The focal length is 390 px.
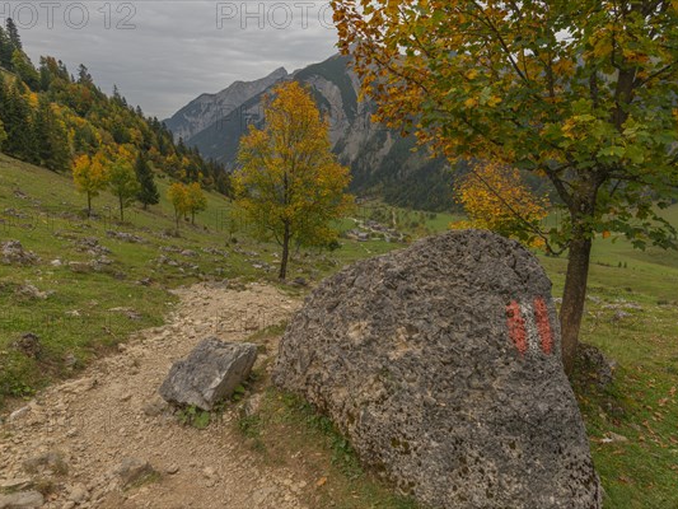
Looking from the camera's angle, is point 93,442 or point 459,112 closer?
point 459,112

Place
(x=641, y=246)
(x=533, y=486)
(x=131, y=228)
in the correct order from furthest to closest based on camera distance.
(x=131, y=228) > (x=641, y=246) > (x=533, y=486)

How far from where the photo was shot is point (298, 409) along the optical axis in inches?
347

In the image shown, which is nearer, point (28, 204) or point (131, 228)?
point (28, 204)

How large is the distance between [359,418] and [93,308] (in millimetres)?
13802

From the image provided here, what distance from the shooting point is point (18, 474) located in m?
7.61

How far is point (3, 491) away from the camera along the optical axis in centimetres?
703

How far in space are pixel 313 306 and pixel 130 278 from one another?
60.1ft

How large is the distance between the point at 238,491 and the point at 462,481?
4.07 meters

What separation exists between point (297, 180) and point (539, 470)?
2311 cm

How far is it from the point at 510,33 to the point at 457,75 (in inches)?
59.7

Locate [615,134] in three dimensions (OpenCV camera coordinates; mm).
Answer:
(4231, -1842, 5995)

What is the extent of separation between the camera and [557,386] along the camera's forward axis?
6.99 meters

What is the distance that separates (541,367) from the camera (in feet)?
23.3

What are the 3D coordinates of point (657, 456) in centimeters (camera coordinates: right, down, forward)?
(727, 461, 893)

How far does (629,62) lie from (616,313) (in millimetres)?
30286

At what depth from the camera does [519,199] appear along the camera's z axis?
14249 millimetres

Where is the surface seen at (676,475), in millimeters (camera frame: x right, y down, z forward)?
(7267, 4758, 8425)

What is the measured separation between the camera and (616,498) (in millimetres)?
7466

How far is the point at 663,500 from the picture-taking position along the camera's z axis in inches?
302

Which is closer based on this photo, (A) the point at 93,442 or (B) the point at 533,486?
(B) the point at 533,486

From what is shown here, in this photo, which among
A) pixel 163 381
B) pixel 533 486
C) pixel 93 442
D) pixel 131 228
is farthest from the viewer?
pixel 131 228

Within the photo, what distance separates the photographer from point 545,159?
26.6 ft
